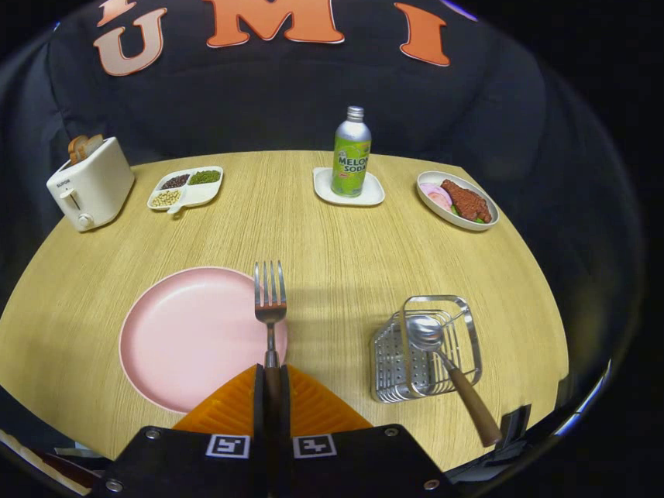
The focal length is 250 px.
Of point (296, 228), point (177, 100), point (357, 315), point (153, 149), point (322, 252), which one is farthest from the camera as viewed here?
point (153, 149)

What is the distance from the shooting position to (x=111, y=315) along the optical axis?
9.33 inches

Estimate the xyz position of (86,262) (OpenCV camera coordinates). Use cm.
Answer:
(-42.8, 1.9, 29.2)

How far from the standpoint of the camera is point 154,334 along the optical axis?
0.230 meters

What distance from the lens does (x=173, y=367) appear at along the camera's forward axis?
0.685 feet

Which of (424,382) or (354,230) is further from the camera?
(354,230)

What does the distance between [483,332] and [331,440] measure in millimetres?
318

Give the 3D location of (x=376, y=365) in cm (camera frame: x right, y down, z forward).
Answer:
(5.3, 13.5, 23.4)

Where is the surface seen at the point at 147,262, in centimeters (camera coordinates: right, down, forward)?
(-28.1, 1.9, 31.6)

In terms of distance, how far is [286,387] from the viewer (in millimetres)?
102

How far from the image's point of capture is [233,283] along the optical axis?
296mm

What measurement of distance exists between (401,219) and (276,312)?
345 mm

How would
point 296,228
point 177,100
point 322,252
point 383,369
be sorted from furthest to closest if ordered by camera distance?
point 177,100, point 296,228, point 322,252, point 383,369

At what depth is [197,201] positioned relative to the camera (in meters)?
0.413

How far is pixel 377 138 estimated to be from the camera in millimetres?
677

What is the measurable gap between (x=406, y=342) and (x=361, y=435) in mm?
132

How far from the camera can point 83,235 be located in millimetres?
337

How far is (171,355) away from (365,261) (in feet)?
0.959

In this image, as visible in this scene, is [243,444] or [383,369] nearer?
[243,444]

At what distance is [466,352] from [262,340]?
0.840 feet

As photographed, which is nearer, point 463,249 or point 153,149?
point 463,249

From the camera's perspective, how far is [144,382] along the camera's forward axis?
17.7 centimetres

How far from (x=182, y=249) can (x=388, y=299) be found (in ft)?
1.036
